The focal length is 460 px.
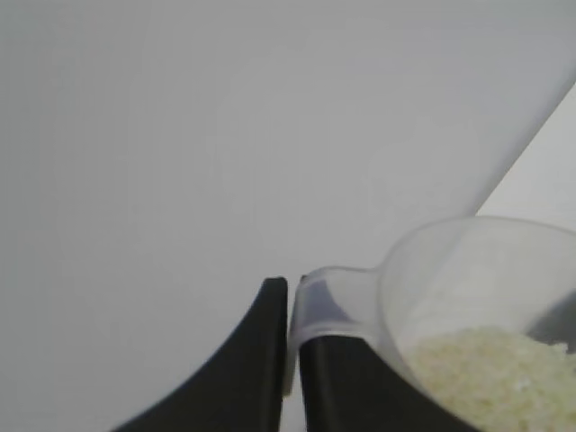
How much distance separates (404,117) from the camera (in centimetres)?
51.6

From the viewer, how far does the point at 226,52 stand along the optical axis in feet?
1.478

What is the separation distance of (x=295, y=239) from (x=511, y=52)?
354 mm

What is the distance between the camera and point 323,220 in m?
0.472

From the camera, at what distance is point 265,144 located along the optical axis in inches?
18.04

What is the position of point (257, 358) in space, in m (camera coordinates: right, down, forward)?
(-0.006, 0.027, 0.081)

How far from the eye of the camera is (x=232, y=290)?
17.69 inches

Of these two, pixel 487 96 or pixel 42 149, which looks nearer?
pixel 42 149

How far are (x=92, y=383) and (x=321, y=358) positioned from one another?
41.0 cm

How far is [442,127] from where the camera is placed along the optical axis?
0.535m

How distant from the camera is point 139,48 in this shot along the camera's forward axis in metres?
0.429

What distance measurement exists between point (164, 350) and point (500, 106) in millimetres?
467

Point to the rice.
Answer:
(495, 373)

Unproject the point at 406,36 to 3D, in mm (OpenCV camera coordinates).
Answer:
(122, -182, 509)

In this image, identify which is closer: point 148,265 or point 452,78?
point 148,265

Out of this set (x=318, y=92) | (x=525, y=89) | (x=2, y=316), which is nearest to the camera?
(x=2, y=316)

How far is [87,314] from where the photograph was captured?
1.381 feet

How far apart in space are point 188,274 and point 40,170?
0.522 ft
